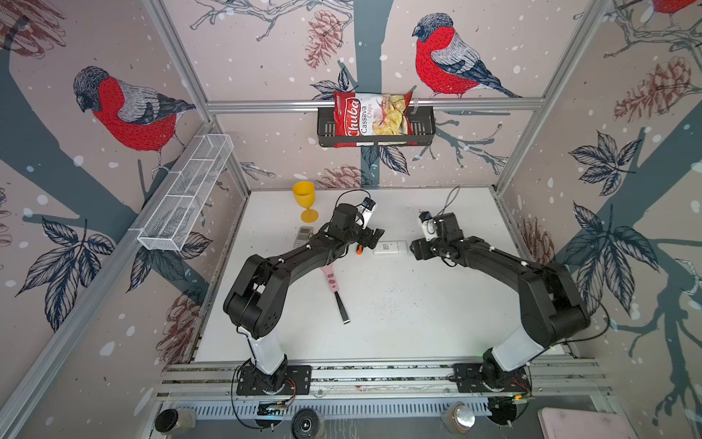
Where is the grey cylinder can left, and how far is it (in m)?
(175, 420), 0.614 m
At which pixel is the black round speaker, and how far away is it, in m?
(306, 423), 0.590 m
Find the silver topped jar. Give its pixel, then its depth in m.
(458, 418), 0.601 m
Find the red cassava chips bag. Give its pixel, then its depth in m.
(356, 112), 0.884 m
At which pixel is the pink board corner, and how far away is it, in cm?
(557, 423), 66.2 cm
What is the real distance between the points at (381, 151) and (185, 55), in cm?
74.6
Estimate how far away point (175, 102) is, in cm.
82.6
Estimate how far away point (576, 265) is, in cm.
83.6
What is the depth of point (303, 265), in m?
0.574
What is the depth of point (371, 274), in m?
0.968
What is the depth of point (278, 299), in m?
0.486
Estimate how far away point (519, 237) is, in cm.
112.0
